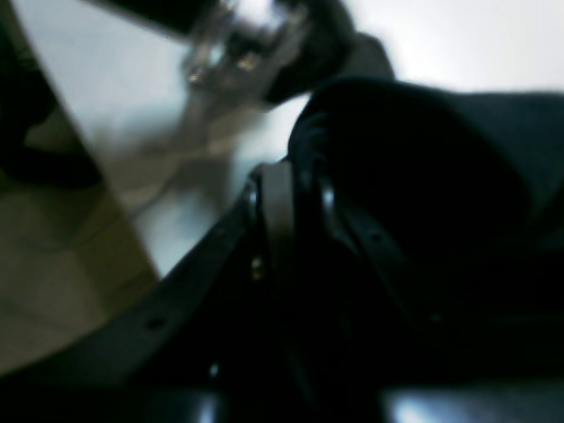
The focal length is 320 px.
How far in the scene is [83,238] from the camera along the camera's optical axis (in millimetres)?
1008

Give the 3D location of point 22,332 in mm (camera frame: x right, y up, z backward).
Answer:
(-749, -350, -963)

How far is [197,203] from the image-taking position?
200 mm

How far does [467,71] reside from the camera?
0.204m

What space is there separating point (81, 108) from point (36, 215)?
3.383 ft

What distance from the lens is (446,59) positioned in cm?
20.7

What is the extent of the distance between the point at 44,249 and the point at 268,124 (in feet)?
3.560

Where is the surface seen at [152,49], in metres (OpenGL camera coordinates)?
(-0.087, 0.110, -0.223)

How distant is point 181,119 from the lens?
8.31 inches

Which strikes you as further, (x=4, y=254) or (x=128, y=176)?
(x=4, y=254)

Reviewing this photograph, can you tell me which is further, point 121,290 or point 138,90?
point 121,290

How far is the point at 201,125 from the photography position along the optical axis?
0.209 metres

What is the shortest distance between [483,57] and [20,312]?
49.06 inches

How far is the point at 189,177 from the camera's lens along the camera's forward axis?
0.668ft

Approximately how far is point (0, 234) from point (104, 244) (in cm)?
33.2

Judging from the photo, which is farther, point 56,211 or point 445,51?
point 56,211

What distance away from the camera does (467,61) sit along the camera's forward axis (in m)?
0.205

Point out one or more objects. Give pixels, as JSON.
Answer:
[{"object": "black T-shirt", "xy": [452, 177]}]
